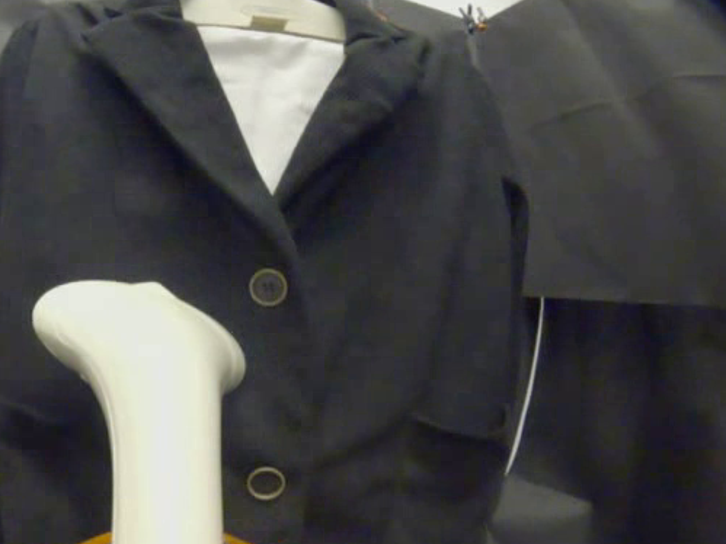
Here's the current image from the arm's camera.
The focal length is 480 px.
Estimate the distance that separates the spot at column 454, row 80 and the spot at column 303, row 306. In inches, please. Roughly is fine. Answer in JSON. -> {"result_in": 10}
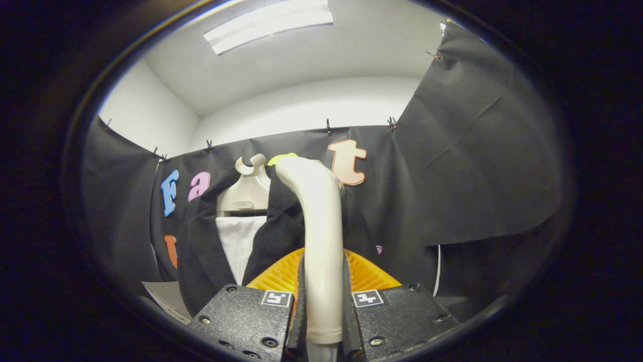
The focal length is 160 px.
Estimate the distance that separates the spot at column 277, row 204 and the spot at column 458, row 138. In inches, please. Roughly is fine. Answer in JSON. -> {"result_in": 23}
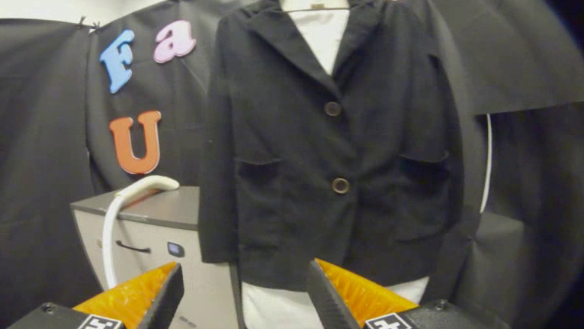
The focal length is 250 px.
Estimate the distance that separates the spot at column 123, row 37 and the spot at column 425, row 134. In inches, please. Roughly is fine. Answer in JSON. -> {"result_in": 51}
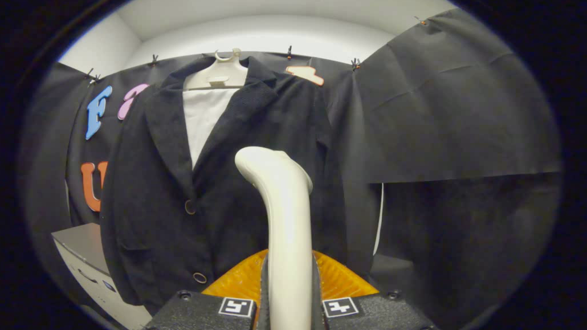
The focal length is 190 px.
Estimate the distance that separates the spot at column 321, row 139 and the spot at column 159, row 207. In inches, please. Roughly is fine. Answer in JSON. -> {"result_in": 11}
